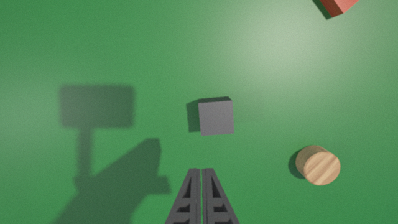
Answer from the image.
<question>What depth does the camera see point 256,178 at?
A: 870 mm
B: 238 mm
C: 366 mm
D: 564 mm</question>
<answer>B: 238 mm</answer>
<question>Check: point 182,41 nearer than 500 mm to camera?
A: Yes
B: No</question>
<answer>A: Yes</answer>
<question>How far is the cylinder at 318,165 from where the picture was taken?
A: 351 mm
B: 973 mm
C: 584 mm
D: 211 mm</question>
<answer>D: 211 mm</answer>
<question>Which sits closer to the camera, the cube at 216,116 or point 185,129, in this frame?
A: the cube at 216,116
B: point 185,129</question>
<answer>A: the cube at 216,116</answer>
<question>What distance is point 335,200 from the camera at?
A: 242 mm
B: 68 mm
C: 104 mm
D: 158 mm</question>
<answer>A: 242 mm</answer>
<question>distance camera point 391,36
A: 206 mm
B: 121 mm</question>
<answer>A: 206 mm</answer>
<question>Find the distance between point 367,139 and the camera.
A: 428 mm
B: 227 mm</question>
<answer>B: 227 mm</answer>
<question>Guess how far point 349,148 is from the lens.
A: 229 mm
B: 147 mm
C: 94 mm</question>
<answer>A: 229 mm</answer>
